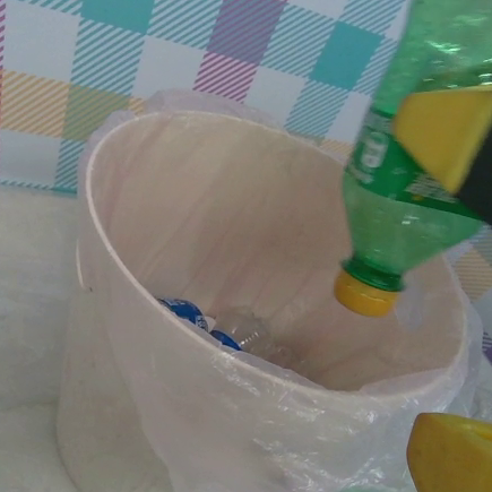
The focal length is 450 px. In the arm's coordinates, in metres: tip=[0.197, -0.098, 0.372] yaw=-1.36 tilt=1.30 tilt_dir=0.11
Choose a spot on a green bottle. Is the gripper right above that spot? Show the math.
Green bottle: pixel (466, 43)
Spot straight below the gripper: below the picture
Error right in the picture ~ 0.086 m
Error up in the picture ~ 0.133 m
Picture right, in the arm's axes = (cos(yaw), sin(yaw)) = (cos(-1.36), sin(-1.36)) = (0.209, -0.978)
Picture up, in the arm's axes = (-sin(yaw), cos(yaw)) = (0.978, 0.209)
Move = error right * picture right + error up * picture up = 0.086 * (0.209, -0.978) + 0.133 * (0.978, 0.209) = (0.148, -0.056) m
Target = tip + move = (0.197, -0.098) + (0.148, -0.056) = (0.345, -0.154) m
Distance to move = sqrt(0.148**2 + (-0.056)**2) = 0.158 m
Lined up (within 0.02 m)? 0.158 >= 0.02, so no
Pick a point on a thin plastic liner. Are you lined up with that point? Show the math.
Thin plastic liner: pixel (215, 210)
Spot straight below the gripper: below the picture
Error right in the picture ~ 0.082 m
Error up in the picture ~ 0.314 m
Picture right, in the arm's axes = (cos(yaw), sin(yaw)) = (cos(-1.36), sin(-1.36)) = (0.209, -0.978)
Picture up, in the arm's axes = (-sin(yaw), cos(yaw)) = (0.978, 0.209)
Move = error right * picture right + error up * picture up = 0.082 * (0.209, -0.978) + 0.314 * (0.978, 0.209) = (0.324, -0.015) m
Target = tip + move = (0.197, -0.098) + (0.324, -0.015) = (0.521, -0.113) m
Distance to move = sqrt(0.324**2 + (-0.015)**2) = 0.324 m
Lined up (within 0.02 m)? 0.324 >= 0.02, so no
